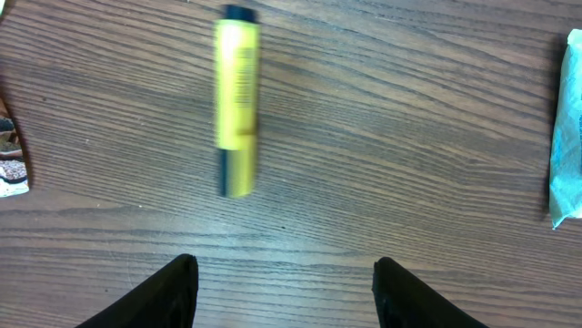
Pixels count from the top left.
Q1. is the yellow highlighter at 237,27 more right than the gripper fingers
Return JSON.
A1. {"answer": false}

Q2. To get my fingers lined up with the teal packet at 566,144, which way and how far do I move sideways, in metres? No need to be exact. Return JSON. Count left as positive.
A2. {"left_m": -0.18}

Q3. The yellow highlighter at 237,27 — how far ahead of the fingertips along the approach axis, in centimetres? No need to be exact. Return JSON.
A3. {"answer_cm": 13}

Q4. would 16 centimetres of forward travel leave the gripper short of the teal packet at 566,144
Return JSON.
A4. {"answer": false}

